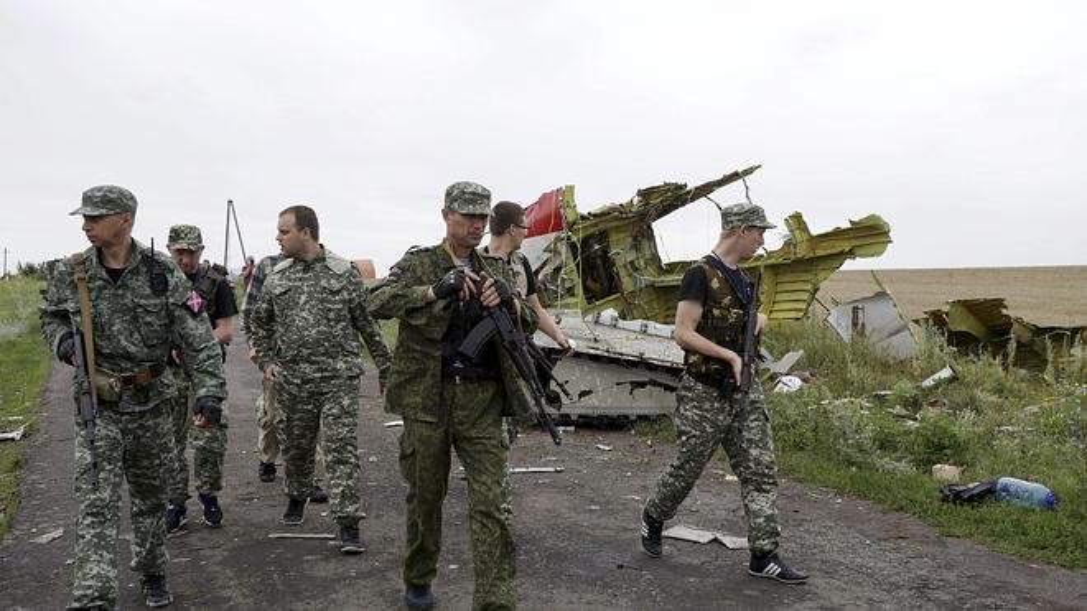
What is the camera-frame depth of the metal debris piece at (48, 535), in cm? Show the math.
Edge pixels: (33, 542), (64, 530)
Real size across the view: about 20.7 cm
Apparent size = sqrt((64 - 33)^2 + (542 - 530)^2) = 33 px
Focal length: about 940 px
Distance from the camera = focal length * real size / apparent size = 940 * 20.7 / 33 = 589.6 cm
